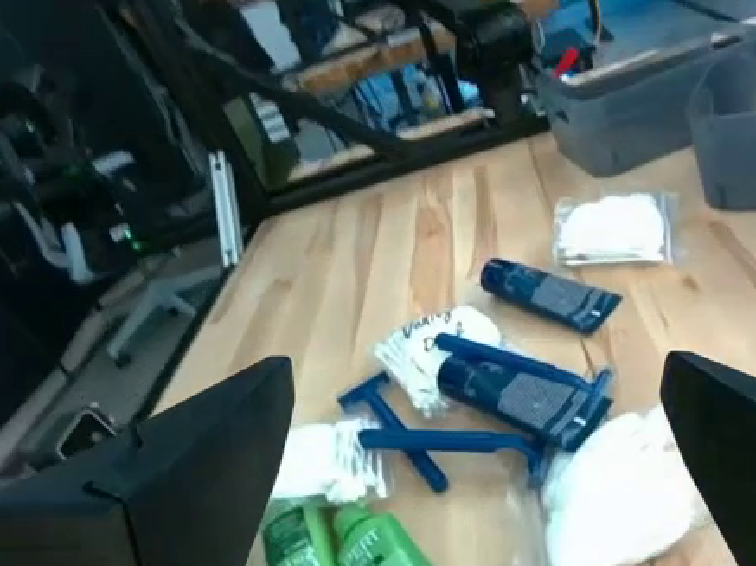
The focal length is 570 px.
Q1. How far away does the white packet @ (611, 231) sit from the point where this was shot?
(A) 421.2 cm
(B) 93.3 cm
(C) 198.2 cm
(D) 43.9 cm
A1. D

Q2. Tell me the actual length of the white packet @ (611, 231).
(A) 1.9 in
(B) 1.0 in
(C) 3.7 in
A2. C

